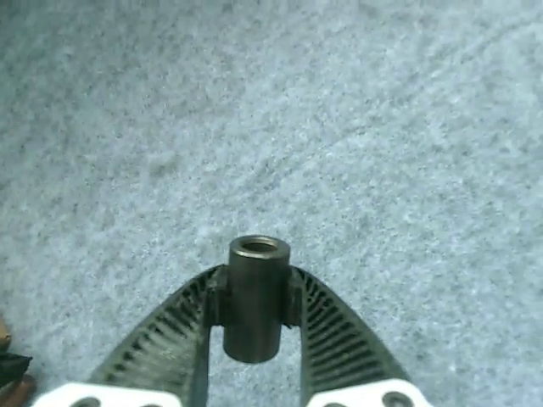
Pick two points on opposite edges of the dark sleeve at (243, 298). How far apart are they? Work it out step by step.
Actual size ≈ 2.1 cm
Edge pixels: (217, 298), (288, 300)
Size in the image = √((288 − 217)² + (300 − 298)²) = 71 px
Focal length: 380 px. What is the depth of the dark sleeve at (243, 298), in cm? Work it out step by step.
Depth = focal length × actual size / size in the image = 380 × 2.1 / 71 = 11.2 cm
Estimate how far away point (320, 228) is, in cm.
16.8
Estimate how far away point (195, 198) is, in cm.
18.5
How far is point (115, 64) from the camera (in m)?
0.216
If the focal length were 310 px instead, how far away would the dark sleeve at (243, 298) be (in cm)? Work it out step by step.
Depth = focal length × actual size / size in the image = 310 × 2.1 / 71 = 9.2 cm
